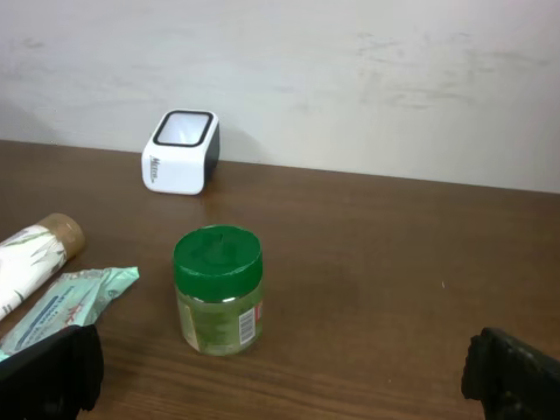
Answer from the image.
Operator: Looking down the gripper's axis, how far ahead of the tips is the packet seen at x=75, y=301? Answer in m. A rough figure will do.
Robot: 0.16 meters
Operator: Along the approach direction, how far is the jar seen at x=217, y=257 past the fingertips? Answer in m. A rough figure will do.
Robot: 0.16 meters
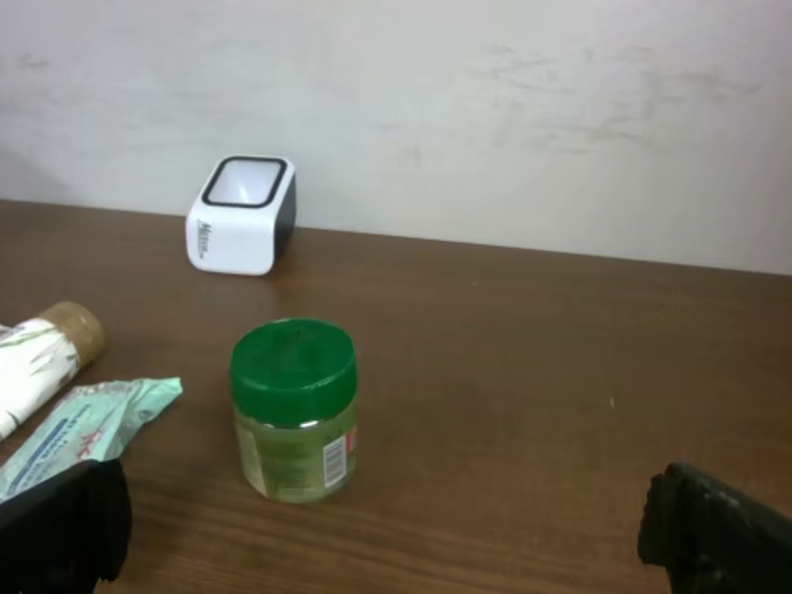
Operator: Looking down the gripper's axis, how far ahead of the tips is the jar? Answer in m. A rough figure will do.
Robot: 0.16 meters
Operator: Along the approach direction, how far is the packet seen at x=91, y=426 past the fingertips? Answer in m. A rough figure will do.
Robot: 0.17 meters
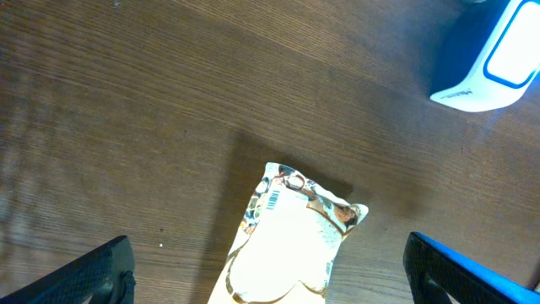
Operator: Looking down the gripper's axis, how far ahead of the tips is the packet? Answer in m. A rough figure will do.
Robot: 0.17 meters
